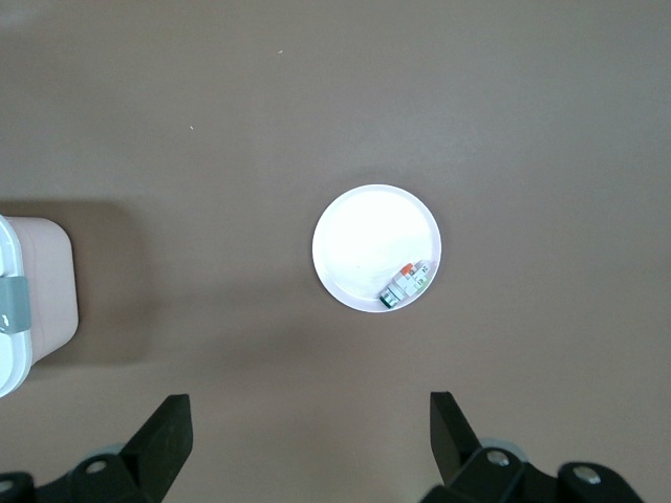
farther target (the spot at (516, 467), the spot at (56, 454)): spot at (56, 454)
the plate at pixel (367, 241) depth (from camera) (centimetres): 59
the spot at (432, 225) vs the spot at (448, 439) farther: spot at (432, 225)
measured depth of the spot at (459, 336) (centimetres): 61
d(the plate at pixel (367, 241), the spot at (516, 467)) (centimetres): 50
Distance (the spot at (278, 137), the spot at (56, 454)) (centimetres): 62
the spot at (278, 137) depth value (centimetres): 58
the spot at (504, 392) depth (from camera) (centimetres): 62
